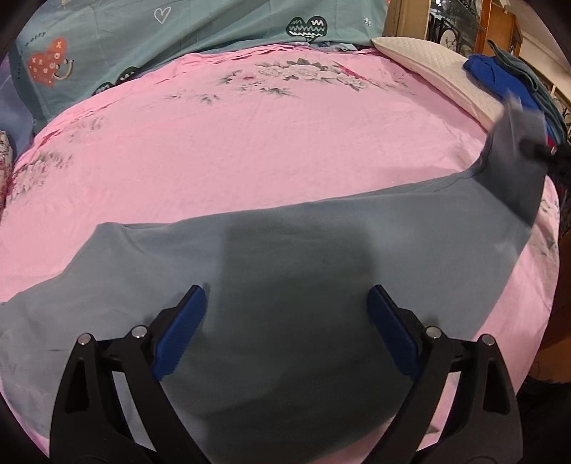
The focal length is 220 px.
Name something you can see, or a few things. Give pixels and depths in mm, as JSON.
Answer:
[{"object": "cream quilted pillow", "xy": [435, 74], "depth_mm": 398}, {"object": "pink floral bed sheet", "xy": [249, 142], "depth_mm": 213}]

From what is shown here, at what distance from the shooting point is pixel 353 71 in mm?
428

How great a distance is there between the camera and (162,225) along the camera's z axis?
0.148 meters

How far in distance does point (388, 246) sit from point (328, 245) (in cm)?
4.1

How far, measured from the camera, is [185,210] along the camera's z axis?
0.163m

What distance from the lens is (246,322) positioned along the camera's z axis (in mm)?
109

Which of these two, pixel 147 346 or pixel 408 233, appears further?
pixel 408 233

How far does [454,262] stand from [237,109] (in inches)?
11.63

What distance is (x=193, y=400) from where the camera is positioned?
3.27 inches

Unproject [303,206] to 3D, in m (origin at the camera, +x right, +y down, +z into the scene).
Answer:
(0.012, -0.014, 0.148)

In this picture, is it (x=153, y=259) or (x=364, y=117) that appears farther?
(x=364, y=117)

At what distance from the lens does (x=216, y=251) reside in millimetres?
133

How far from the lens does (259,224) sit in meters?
0.141

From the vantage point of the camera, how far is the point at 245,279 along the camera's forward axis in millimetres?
123

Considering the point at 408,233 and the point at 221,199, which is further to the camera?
the point at 221,199

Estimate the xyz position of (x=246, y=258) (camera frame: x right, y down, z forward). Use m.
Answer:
(-0.024, 0.019, 0.130)

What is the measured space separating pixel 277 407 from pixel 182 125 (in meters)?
0.300

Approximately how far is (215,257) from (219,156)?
0.373 feet
